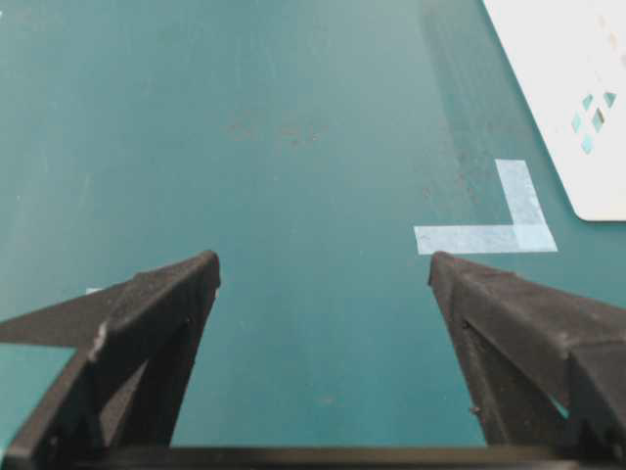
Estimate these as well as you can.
[request] Looking at this photo, what's the depth of the spot at pixel column 544, row 147? [centimetres]
[reply] Close to 37.6 centimeters.
[request] How far from the camera would you say the spot at pixel column 441, row 157 is? [centimetres]
[reply] The depth is 36.2 centimeters.
[request] What's the depth to the basket? [centimetres]
[reply] Looks like 36.9 centimeters.
